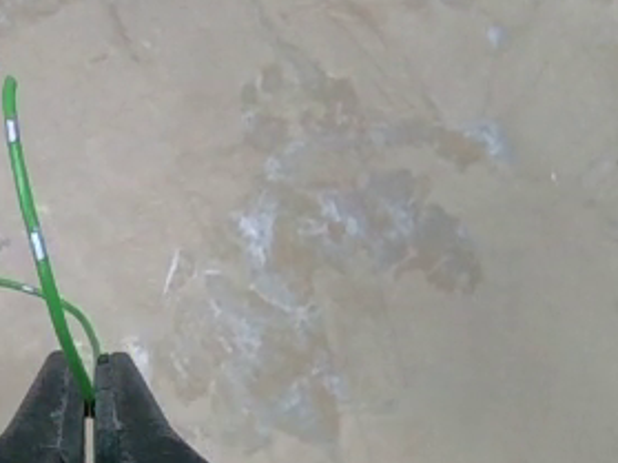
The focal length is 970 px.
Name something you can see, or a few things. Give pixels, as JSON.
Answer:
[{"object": "green cable", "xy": [29, 204]}]

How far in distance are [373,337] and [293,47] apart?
13.1 centimetres

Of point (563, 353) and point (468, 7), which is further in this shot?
point (468, 7)

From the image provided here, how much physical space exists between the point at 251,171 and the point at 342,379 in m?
0.094

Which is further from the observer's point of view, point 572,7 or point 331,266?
point 572,7

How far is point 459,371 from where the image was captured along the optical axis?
0.390m

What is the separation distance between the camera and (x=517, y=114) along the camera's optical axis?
425 mm

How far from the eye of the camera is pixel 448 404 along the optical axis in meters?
0.386

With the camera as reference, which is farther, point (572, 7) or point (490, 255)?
point (572, 7)

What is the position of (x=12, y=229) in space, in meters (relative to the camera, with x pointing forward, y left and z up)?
(0.396, 0.126, 0.001)

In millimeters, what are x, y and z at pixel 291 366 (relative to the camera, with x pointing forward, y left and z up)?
(386, 8, -53)

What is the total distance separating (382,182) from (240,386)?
0.103m

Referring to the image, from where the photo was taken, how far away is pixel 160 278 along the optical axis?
394mm

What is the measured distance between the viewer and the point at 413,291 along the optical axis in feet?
1.309

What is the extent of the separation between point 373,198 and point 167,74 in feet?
0.340

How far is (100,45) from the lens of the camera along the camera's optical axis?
0.424 meters

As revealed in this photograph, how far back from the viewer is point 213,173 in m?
0.409

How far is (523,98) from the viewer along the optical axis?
42.7 centimetres
